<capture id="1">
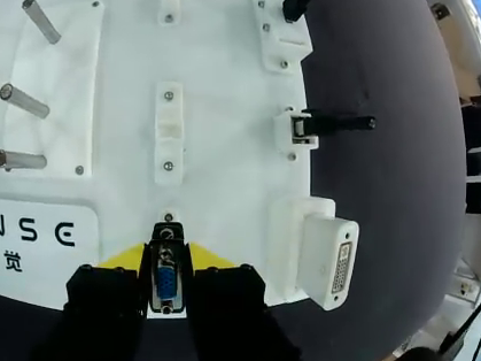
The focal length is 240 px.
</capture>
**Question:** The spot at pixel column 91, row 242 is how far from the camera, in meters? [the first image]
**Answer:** 0.118

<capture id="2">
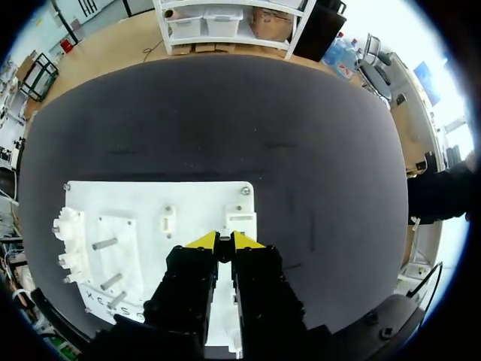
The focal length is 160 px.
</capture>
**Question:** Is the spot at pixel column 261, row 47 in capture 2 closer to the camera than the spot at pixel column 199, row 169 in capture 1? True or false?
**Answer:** False

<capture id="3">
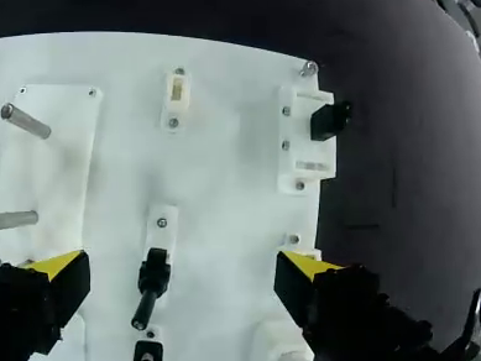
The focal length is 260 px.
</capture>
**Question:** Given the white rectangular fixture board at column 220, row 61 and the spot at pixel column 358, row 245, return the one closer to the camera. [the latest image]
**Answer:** white rectangular fixture board at column 220, row 61

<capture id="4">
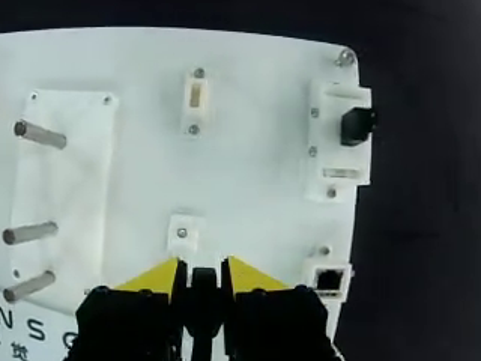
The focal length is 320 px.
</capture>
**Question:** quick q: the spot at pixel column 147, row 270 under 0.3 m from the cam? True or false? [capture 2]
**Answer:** True

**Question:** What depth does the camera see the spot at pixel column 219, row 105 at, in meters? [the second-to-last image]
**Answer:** 0.148

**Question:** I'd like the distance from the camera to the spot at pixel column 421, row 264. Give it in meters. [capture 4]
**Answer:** 0.182

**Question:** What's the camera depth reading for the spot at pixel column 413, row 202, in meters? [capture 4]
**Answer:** 0.182

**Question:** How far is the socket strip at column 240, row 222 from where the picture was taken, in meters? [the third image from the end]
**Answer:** 0.148

